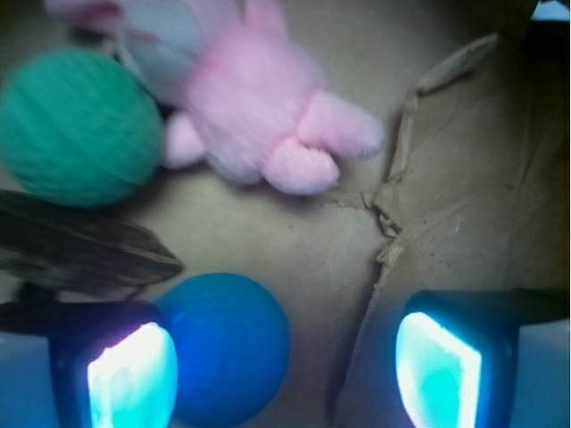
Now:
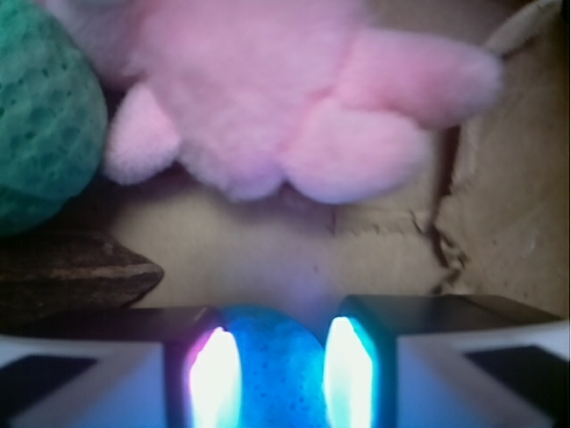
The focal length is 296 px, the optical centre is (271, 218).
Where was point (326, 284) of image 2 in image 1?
[297, 237]
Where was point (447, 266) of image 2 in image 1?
[385, 233]
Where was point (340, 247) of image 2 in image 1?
[309, 213]
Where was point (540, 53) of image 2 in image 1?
[477, 84]
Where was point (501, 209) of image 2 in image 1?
[430, 198]
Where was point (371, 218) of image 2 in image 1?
[333, 196]
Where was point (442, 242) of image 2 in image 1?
[381, 215]
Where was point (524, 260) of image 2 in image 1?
[448, 238]
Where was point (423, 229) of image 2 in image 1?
[368, 205]
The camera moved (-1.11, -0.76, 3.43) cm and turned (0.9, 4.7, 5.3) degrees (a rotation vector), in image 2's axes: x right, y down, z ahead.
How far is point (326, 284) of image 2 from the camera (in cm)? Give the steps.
Match in image 1: (297, 237)
Lens distortion: small
Without the rotation = (297, 237) rotated by (-0.9, -4.7, -5.3) degrees = (275, 240)
Parallax in x = 275 - 326 = -51 px
Pixels from centre = 275 - 271 = 4 px
Depth = (focal length × move right - pixels from centre × move ahead) / parallax = (296 × (-1.11) - 4 × 3.43) / (-51) = (-328.56 - 13.72) / (-51) = -342.28 / (-51) = 6.7 cm
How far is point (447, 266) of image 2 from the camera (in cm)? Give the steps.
Match in image 1: (385, 233)
Lens distortion: small
Without the rotation = (385, 233) rotated by (-0.9, -4.7, -5.3) degrees = (359, 228)
Parallax in x = 359 - 447 = -88 px
Pixels from centre = 359 - 271 = 88 px
Depth = (focal length × move right - pixels from centre × move ahead) / parallax = (296 × (-1.11) - 88 × 3.43) / (-88) = (-328.56 - 301.84) / (-88) = -630.4 / (-88) = 7.2 cm
